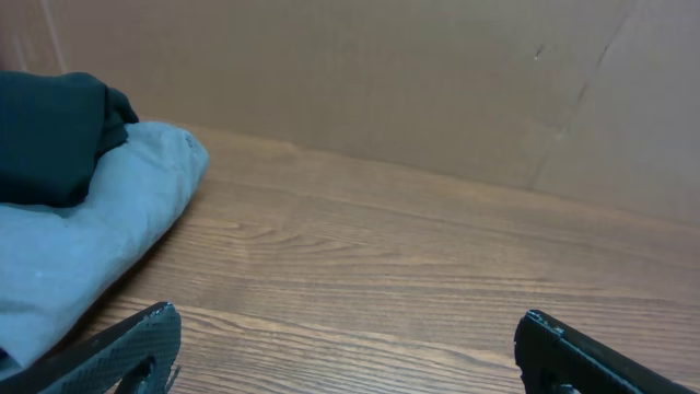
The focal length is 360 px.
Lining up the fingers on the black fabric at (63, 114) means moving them 21.7cm to the left and 1.2cm up.
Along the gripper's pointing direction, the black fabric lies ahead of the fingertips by 19.5cm.
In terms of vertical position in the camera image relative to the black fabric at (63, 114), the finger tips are further down.
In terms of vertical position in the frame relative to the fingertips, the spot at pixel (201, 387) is further down.
